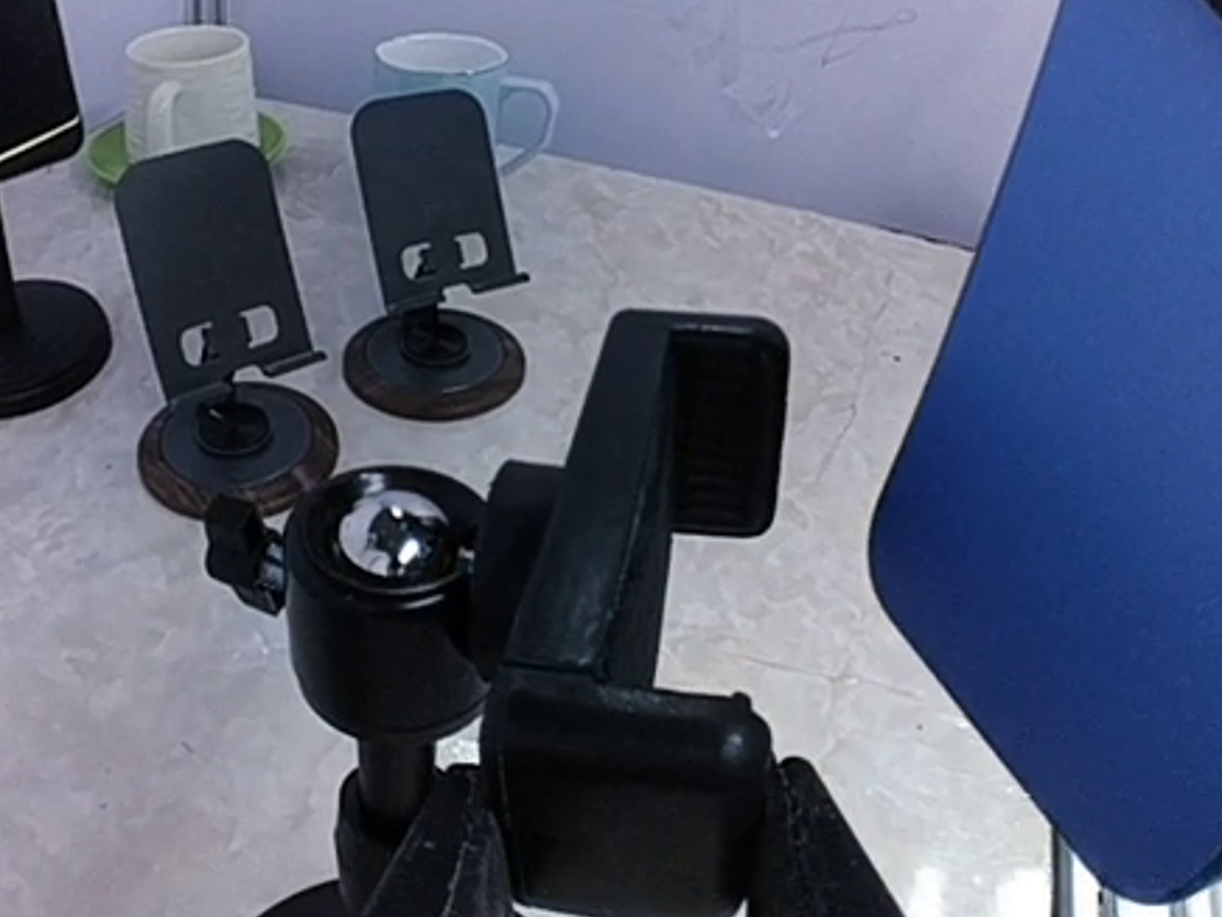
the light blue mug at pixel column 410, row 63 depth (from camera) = 0.608 metres
